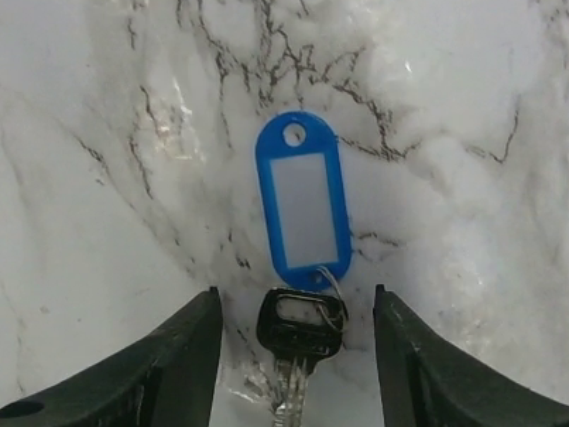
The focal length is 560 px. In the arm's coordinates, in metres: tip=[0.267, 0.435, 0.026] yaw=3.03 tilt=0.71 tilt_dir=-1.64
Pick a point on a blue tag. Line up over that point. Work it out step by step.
Blue tag: at (298, 164)
Where the gripper would land: (299, 297)
Offset right in the image ≈ 0.001 m
Offset up in the image ≈ 0.037 m
Image right, in the arm's axes = (cos(yaw), sin(yaw)) = (cos(3.03), sin(3.03)) = (-0.994, 0.111)
Image up, in the arm's axes = (-sin(yaw), cos(yaw)) = (-0.111, -0.994)
Move = offset right · image right + offset up · image up = 0.001 · (-0.994, 0.111) + 0.037 · (-0.111, -0.994) = (-0.005, -0.037) m
Goal = tip + move = (0.267, 0.435) + (-0.005, -0.037) = (0.262, 0.398) m
Distance to move = √((-0.005)² + (-0.037)²) = 0.037 m
Lined up to begin with (within 0.02 m)? 0.037 ≥ 0.02, so no
